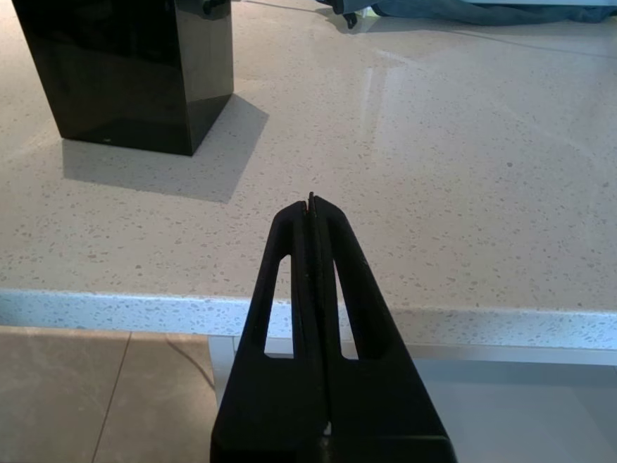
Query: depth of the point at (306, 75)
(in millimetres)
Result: 512 mm
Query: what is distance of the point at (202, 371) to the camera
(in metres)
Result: 1.192 m
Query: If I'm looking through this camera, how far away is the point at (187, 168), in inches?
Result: 14.6 in
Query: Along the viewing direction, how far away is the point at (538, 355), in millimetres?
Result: 316 mm
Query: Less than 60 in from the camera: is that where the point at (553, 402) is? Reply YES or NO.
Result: YES
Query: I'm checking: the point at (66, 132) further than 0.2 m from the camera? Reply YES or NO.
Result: YES
